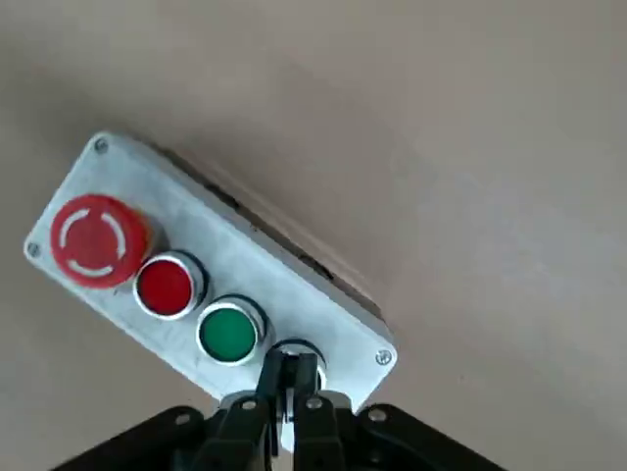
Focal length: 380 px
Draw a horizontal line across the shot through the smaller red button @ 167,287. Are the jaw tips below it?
yep
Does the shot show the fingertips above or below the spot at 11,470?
above
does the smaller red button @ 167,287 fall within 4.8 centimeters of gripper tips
nope
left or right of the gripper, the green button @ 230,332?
left
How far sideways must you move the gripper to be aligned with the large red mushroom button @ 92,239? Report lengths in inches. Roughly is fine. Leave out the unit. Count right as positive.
-3
